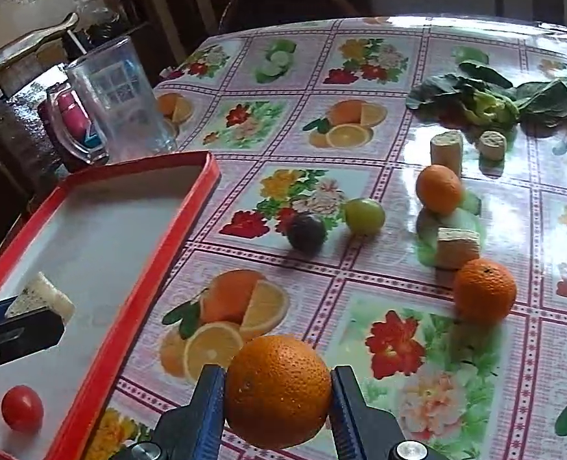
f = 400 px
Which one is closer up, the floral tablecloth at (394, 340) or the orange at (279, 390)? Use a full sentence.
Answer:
In this photo, of the floral tablecloth at (394, 340) and the orange at (279, 390), the one closer to the camera is the orange.
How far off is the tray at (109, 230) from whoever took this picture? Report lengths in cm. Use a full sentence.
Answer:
Measured from the camera, the tray at (109, 230) is 35.6 cm away.
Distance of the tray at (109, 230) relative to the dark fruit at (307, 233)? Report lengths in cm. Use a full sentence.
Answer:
The distance of the dark fruit at (307, 233) from the tray at (109, 230) is about 20.3 cm.
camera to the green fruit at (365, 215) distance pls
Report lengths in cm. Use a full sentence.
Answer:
The green fruit at (365, 215) is at a depth of 26.1 cm.
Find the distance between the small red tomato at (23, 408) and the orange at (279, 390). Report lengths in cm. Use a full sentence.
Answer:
The straight-line distance between the small red tomato at (23, 408) and the orange at (279, 390) is 20.3 cm.
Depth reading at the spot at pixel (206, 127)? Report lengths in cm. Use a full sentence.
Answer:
Looking through the camera, the spot at pixel (206, 127) is about 47.1 cm away.
